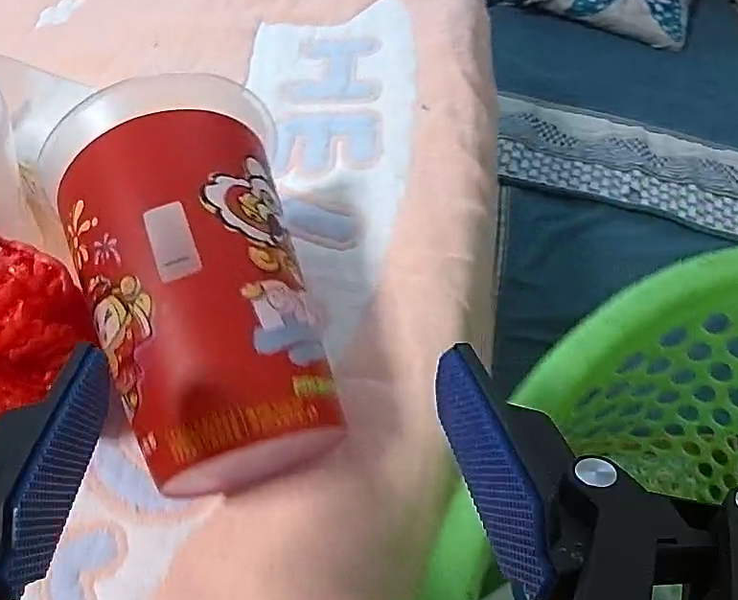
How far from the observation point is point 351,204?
0.798 feet

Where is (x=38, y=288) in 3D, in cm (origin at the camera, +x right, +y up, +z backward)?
(-9.0, 0.1, -14.5)

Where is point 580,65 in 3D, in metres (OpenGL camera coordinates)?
(0.315, 0.320, -0.766)

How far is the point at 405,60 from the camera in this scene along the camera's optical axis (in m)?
0.30

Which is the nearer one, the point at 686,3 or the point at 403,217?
the point at 403,217

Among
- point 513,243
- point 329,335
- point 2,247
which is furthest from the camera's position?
point 513,243

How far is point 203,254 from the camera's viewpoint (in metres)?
0.15

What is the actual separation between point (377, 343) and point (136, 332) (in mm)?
89

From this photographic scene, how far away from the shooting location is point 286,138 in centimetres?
26.9

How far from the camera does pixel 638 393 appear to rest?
240 millimetres

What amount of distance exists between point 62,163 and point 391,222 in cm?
12.8

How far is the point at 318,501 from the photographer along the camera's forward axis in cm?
17.8

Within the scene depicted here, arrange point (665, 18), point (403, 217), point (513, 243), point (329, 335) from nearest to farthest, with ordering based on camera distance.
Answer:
1. point (329, 335)
2. point (403, 217)
3. point (513, 243)
4. point (665, 18)

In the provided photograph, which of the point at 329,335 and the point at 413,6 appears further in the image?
the point at 413,6

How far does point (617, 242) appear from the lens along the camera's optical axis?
596 millimetres

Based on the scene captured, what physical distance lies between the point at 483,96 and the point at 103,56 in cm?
23.6

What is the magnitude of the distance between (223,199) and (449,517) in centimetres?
11.0

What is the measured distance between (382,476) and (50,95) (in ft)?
0.72

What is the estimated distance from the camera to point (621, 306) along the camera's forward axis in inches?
7.48

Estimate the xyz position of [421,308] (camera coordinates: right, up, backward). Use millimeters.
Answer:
(19, -3, -214)

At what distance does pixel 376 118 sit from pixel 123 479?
0.19 metres

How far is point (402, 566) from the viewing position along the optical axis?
0.17 metres

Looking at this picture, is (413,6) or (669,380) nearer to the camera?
(669,380)
